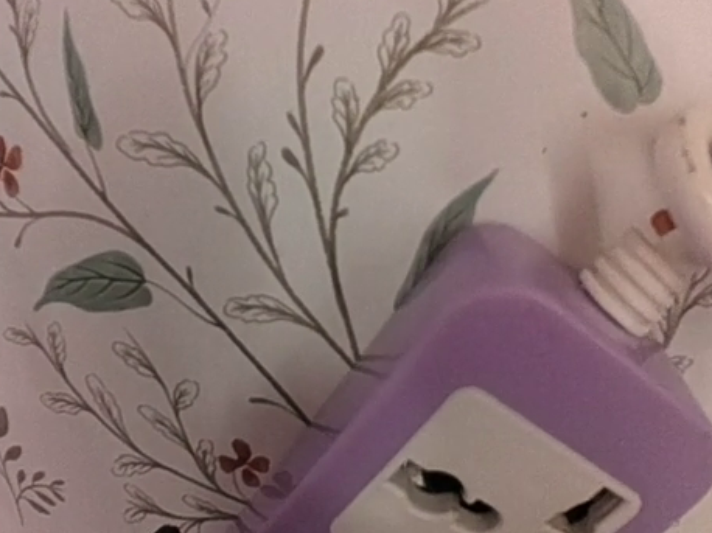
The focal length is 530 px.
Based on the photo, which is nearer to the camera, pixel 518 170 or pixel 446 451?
pixel 446 451

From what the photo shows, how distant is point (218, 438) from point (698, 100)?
0.116 meters

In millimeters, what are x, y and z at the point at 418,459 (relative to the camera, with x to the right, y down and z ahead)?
(8, 24, 64)

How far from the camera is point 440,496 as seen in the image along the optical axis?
6.9cm

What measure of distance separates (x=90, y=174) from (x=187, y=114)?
1.01 inches

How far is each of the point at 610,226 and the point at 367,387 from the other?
4.9 centimetres

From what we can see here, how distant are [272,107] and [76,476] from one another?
0.111 metres

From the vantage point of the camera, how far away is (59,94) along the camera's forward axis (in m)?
0.094

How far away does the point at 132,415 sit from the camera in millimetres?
113

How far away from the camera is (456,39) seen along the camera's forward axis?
0.260 ft

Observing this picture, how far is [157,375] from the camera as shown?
0.354 ft

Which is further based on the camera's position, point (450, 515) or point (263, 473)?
point (263, 473)

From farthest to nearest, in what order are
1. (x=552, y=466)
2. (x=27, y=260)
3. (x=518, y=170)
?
(x=27, y=260) > (x=518, y=170) > (x=552, y=466)

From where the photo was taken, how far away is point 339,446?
0.066 meters

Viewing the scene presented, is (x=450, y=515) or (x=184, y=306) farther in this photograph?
(x=184, y=306)

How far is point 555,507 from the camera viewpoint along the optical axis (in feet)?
0.206

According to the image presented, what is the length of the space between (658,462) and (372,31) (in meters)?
0.077

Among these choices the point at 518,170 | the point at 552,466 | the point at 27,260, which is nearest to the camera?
the point at 552,466

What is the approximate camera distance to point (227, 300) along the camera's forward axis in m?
0.099

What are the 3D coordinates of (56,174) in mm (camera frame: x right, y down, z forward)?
(-63, -20, 99)

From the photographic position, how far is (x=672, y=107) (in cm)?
7.5

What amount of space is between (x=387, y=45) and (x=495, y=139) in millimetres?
23

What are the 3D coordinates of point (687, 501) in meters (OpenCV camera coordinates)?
(0.046, 0.033, 0.059)
